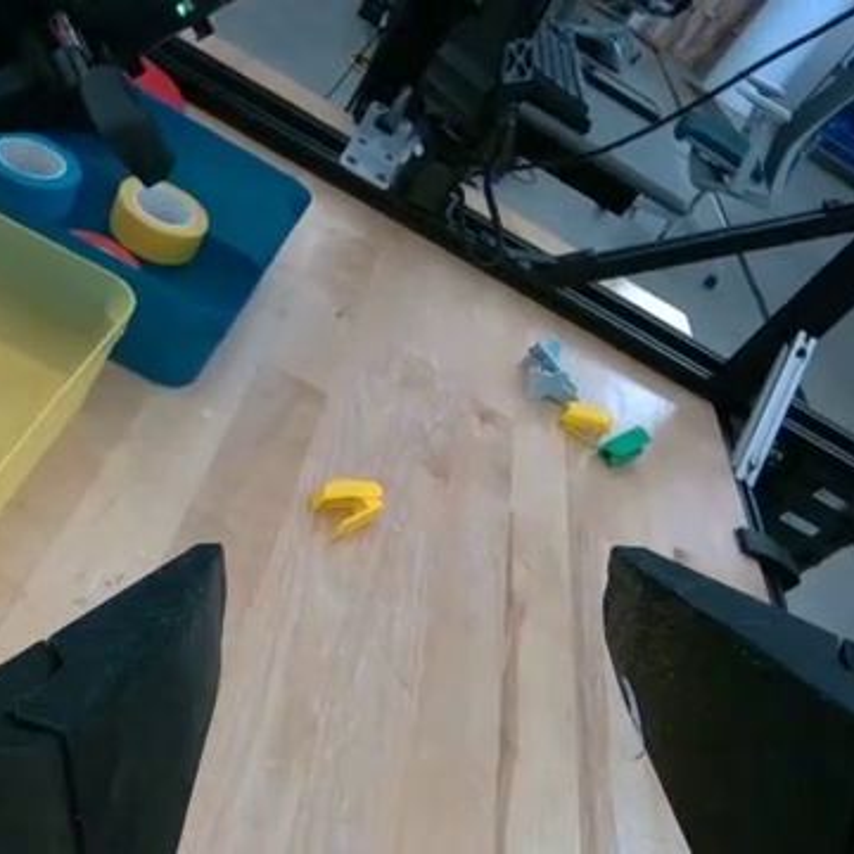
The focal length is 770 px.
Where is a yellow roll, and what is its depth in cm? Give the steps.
Pixel: (160, 221)
Edges: (112, 206), (202, 236)
Size in pixels = √((202 - 112)² + (236 - 206)²) = 95 px
Actual size ≈ 5.9 cm
Depth = focal length · actual size / size in pixels = 770 · 5.9 / 95 = 47.8 cm
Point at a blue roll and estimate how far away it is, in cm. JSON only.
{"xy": [24, 164], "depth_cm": 46.8}
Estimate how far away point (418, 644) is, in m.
0.399
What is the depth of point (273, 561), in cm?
39.2
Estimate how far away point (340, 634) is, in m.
0.380
